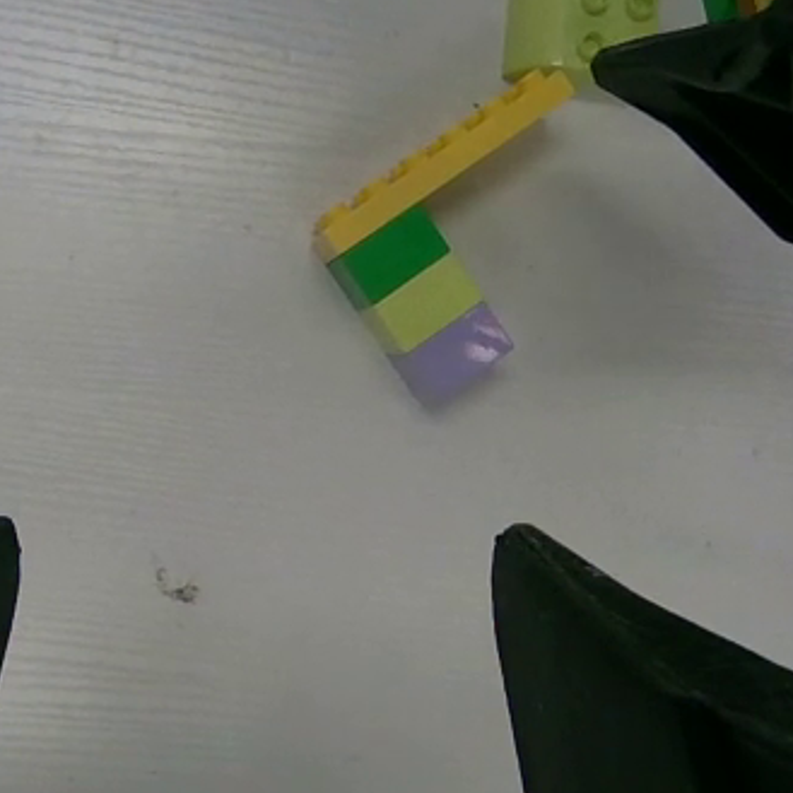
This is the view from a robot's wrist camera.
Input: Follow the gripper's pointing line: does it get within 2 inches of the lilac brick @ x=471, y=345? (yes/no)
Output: No
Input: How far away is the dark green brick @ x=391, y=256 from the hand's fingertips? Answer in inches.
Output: Roughly 6.8 inches
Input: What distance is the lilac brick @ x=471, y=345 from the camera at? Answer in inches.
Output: Roughly 12.0 inches
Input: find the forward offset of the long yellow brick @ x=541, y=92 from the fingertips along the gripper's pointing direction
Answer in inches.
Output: Roughly 7.7 inches
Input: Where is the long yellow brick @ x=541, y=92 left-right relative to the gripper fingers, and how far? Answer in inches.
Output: 3.5 inches right
